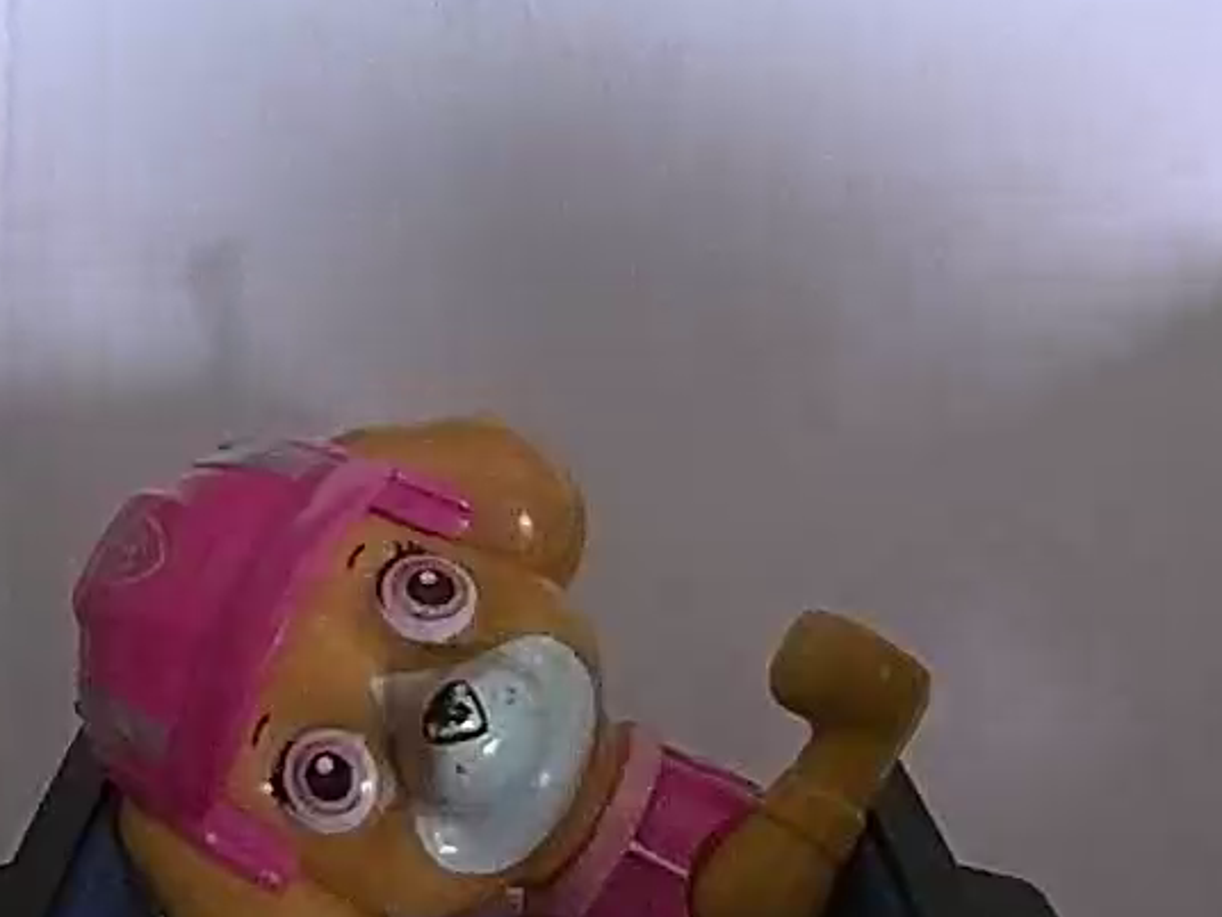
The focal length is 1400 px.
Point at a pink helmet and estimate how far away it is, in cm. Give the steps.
Position in the image: (201, 571)
Edges: (145, 810), (329, 443)
Span in the image = sqrt((329 - 145)^2 + (810 - 443)^2) = 411 px
Real span: about 2.8 cm
Distance from the camera = focal length * real span / span in the image = 1400 * 2.8 / 411 = 9.5 cm
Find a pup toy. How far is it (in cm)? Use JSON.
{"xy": [340, 662], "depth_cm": 8.9}
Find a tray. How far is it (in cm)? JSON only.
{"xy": [924, 149], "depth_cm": 17.3}
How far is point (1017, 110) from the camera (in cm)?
17.7
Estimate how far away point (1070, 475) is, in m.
0.157
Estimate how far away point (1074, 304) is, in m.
0.166
